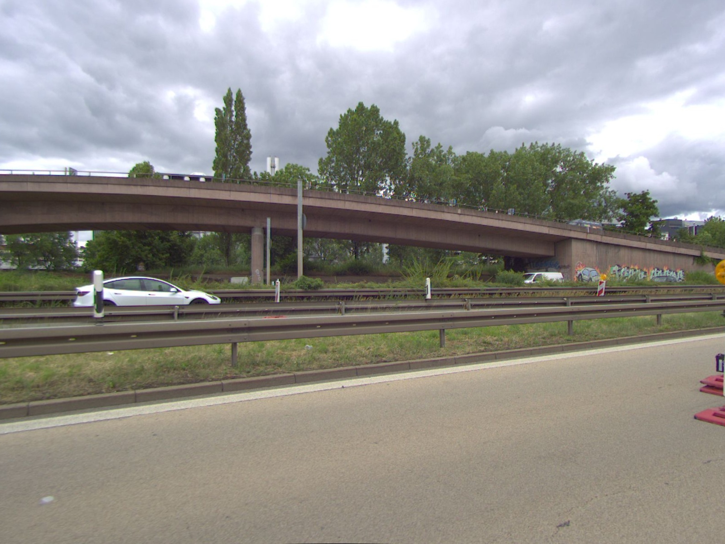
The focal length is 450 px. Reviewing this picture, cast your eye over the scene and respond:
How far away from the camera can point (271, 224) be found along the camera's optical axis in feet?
120

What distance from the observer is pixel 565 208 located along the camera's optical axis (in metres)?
67.7

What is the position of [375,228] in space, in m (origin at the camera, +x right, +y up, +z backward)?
(1.08, 3.69, -39.43)

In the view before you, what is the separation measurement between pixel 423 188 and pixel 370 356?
52.0 metres

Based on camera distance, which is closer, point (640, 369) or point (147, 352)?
point (147, 352)

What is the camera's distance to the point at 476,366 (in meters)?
7.36

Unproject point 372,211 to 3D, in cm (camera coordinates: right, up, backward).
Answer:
(83, 499, -3808)

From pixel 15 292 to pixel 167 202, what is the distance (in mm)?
20498

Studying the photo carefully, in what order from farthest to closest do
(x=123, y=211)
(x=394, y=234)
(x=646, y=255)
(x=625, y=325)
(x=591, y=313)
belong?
(x=646, y=255)
(x=394, y=234)
(x=123, y=211)
(x=625, y=325)
(x=591, y=313)

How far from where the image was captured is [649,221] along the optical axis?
6642 cm

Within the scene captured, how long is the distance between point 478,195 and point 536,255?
658 inches

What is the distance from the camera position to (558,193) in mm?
67750

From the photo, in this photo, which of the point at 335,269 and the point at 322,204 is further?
the point at 335,269

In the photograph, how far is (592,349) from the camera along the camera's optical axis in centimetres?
905

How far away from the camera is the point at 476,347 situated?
27.3 ft

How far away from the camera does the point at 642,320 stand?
12.4 m

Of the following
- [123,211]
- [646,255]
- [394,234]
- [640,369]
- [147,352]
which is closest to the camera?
[147,352]

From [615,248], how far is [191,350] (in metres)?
51.7

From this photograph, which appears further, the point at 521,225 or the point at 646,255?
the point at 646,255

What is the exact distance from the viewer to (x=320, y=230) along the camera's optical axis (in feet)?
129

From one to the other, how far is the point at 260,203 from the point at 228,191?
2.94m

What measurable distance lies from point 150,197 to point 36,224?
10.9 metres

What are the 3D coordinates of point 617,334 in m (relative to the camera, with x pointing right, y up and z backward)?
(5.86, -1.39, -10.57)
